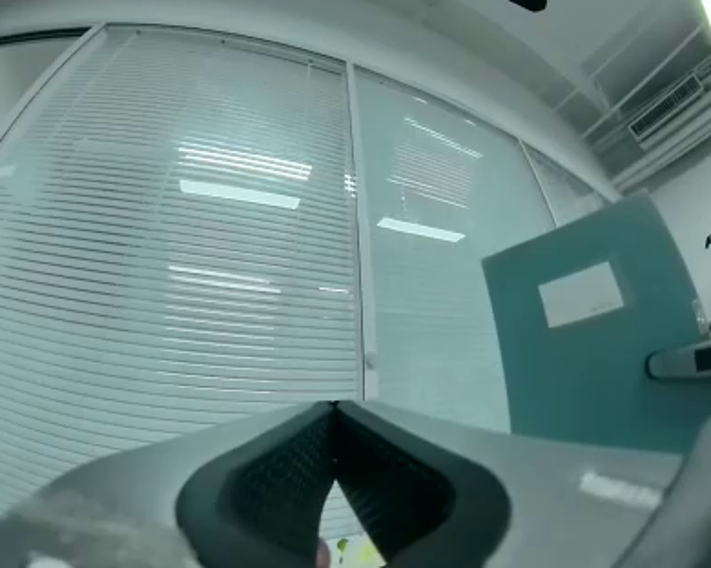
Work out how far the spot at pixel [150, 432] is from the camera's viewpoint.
I'd estimate 15.4 inches.
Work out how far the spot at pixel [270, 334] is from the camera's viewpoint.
I'd estimate 21.6 inches.
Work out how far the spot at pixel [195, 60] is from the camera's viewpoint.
I'd estimate 28.0 inches.
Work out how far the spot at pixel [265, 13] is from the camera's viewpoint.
I'd estimate 36.4 inches.
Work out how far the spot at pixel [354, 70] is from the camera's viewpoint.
I'd estimate 39.4 inches.
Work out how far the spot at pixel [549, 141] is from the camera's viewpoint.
I'd estimate 66.9 inches.
